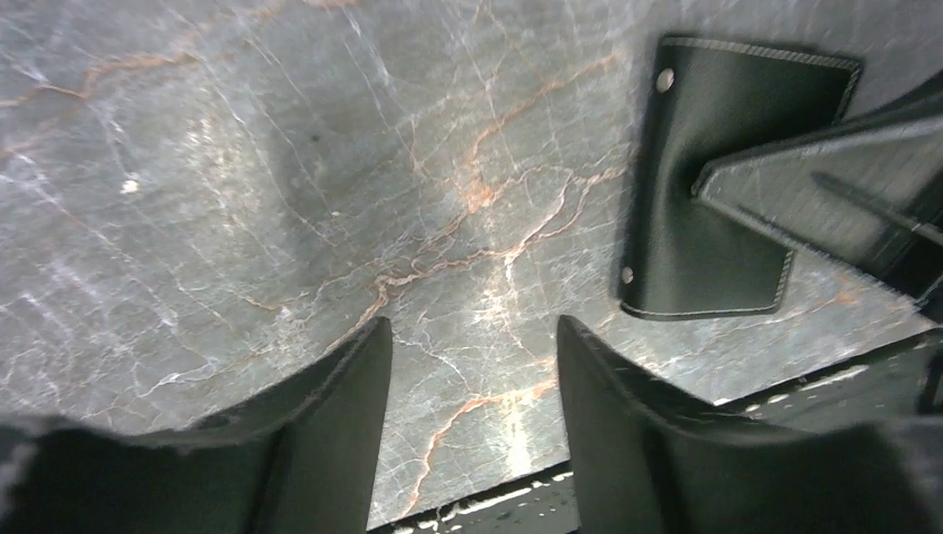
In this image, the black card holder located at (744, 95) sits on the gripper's right.
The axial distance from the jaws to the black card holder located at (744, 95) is 3.0 inches.
